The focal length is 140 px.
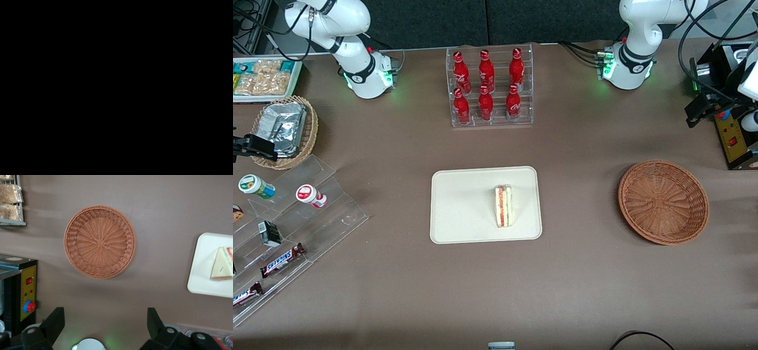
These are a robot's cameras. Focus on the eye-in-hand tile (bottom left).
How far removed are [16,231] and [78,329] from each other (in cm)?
54.9

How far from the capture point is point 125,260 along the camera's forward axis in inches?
23.25

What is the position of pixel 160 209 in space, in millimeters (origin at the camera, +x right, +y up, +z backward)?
(177, 226, -584)

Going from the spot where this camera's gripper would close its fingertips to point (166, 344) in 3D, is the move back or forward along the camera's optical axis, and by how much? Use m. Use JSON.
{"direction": "back", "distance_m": 0.078}

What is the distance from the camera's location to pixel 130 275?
25.34 inches

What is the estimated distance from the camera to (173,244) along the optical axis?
608 millimetres

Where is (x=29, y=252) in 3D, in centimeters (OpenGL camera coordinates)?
(-40.5, 5.3, -64.8)

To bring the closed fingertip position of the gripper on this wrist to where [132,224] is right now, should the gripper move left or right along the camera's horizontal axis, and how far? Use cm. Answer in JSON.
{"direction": "right", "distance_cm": 7.4}

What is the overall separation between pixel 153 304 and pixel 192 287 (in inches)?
7.45

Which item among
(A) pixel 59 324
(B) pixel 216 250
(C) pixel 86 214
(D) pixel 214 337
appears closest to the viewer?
(A) pixel 59 324

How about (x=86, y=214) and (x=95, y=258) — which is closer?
(x=86, y=214)

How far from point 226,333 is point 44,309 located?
0.890m

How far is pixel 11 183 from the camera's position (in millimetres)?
578

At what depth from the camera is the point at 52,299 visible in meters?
0.687

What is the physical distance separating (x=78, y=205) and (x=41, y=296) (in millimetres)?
463

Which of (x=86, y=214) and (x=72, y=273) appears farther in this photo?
(x=72, y=273)

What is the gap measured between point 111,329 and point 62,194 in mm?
659

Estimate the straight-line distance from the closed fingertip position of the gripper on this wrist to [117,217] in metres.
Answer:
0.463

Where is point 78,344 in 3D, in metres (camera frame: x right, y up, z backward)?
(-0.192, -0.398, -0.696)

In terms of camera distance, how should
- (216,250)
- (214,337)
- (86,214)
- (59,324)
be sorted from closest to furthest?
(59,324)
(86,214)
(216,250)
(214,337)

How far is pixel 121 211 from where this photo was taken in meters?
0.592

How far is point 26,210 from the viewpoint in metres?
0.612

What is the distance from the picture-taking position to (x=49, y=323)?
0.116 m

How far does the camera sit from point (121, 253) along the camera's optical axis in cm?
61.2

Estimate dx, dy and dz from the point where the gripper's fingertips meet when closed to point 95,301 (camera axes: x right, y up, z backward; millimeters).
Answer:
(-93, -127, -515)

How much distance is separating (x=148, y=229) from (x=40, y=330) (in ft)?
1.850

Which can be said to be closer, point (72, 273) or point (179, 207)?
point (179, 207)
